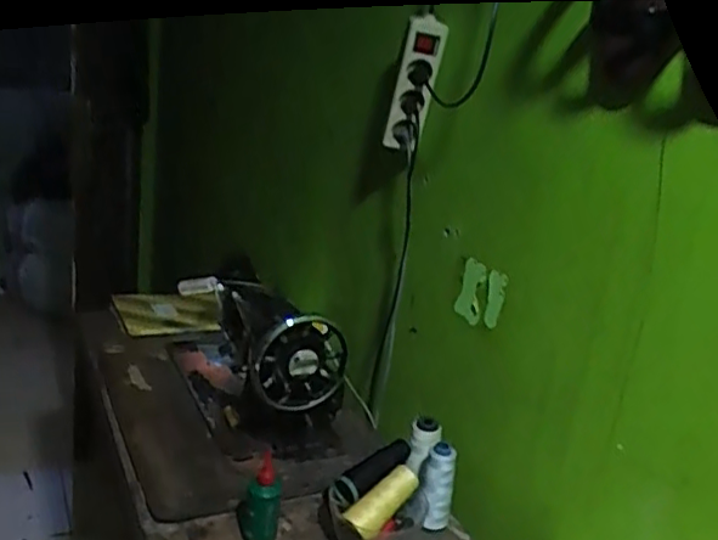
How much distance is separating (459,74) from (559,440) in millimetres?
474

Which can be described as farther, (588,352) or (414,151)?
(414,151)

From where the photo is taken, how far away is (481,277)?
91.2cm

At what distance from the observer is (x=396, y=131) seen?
95.2 cm

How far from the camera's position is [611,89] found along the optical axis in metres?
0.69

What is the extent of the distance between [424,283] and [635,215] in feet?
1.27

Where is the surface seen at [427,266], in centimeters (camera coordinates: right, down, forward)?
(9.8, -0.4, 101.8)

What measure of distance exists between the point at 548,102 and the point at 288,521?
1.935ft

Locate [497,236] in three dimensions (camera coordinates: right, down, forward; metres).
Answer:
(0.177, -0.043, 0.900)

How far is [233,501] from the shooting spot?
88.9cm

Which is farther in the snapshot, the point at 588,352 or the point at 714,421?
the point at 588,352

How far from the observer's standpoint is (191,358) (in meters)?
1.20

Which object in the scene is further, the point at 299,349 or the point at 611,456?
the point at 299,349

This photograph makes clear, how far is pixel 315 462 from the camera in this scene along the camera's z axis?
3.216 feet

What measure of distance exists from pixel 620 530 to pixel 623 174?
368 millimetres

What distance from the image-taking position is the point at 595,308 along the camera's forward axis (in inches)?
29.81

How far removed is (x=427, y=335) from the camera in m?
1.08

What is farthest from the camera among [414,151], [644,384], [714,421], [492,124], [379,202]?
[379,202]

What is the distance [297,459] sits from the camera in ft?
3.30

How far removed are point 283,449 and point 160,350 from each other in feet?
1.18

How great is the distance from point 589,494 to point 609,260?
25.4 centimetres

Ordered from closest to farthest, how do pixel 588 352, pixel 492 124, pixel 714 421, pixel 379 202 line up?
pixel 714 421, pixel 588 352, pixel 492 124, pixel 379 202

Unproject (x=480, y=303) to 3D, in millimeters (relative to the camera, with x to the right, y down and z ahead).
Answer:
(159, 44, 925)
